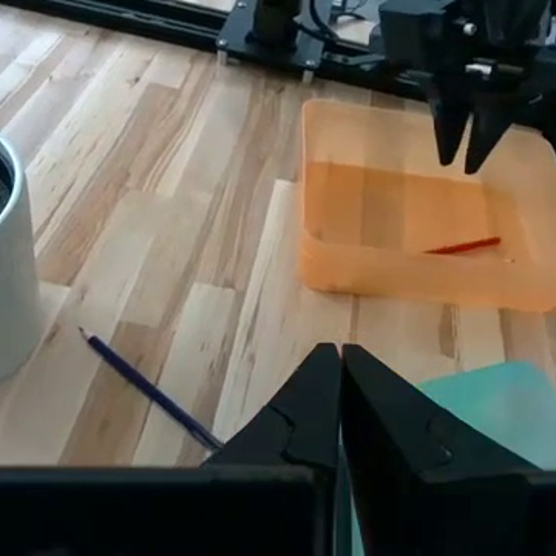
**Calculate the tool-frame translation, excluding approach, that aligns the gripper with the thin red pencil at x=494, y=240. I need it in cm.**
18.1cm right and 7.5cm down

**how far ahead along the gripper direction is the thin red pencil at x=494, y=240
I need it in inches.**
around 15.2in

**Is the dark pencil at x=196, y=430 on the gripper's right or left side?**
left

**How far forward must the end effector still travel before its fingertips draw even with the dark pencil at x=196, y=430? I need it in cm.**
around 18.4cm

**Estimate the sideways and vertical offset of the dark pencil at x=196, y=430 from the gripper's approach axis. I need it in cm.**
8.1cm left and 15.2cm down

